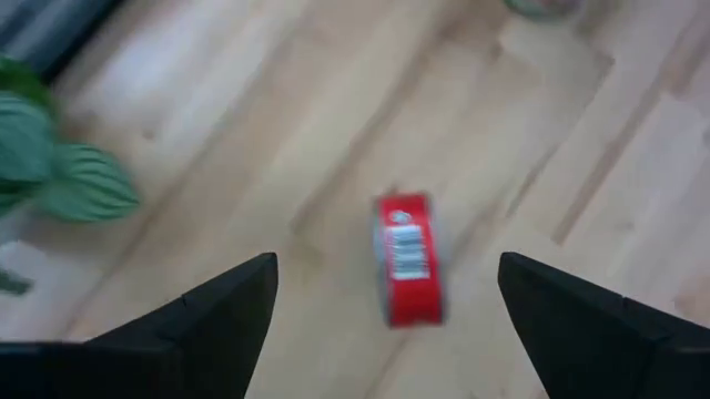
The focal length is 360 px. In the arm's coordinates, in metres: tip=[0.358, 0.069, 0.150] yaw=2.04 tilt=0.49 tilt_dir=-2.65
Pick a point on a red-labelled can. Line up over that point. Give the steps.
Red-labelled can: pixel (409, 258)
Where the gripper would land: (380, 261)
Error right in the image ≈ 0.015 m
Error up in the image ≈ 0.001 m
Image right, in the arm's axes = (cos(yaw), sin(yaw)) = (cos(2.04), sin(2.04)) = (-0.452, 0.892)
Image up, in the arm's axes = (-sin(yaw), cos(yaw)) = (-0.892, -0.452)
Move = error right × image right + error up × image up = 0.015 × (-0.452, 0.892) + 0.001 × (-0.892, -0.452) = (-0.008, 0.013) m
Target = tip + move = (0.358, 0.069) + (-0.008, 0.013) = (0.350, 0.082) m
Length of the move = √((-0.008)² + 0.013²) = 0.015 m
Lined up to begin with (within 0.02 m)? 0.015 < 0.02, so yes
